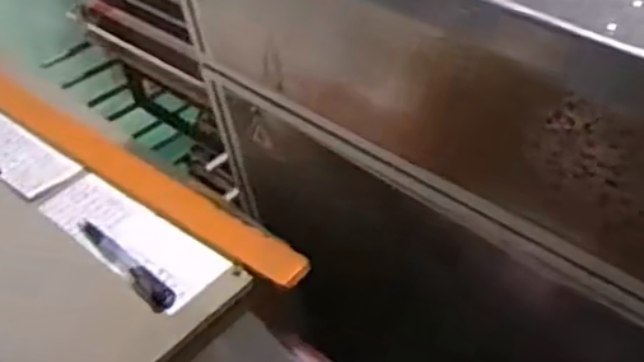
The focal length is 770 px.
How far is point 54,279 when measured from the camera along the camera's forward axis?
2.749ft

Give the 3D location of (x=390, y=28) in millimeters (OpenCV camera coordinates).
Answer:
(48, -105, 528)

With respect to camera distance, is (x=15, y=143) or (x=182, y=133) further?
(x=182, y=133)

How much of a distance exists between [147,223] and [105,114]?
536 millimetres

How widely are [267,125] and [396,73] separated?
21.5cm

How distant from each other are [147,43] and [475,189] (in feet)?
2.429

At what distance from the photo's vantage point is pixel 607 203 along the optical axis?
462 millimetres

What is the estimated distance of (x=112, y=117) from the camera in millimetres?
1215

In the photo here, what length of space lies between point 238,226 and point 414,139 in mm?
181

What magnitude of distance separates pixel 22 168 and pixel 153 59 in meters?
0.439

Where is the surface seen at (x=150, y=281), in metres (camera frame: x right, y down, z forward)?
(-0.134, 0.080, 0.644)

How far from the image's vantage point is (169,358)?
617mm

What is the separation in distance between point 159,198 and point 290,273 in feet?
0.544

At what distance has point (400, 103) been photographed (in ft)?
1.859

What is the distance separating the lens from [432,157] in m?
0.568

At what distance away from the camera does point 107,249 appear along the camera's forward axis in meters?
0.674

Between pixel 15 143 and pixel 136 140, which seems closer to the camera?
pixel 15 143

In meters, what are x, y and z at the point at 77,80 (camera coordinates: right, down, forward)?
(-0.339, -0.142, 1.148)

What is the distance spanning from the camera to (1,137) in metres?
0.825

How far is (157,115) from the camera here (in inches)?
50.11
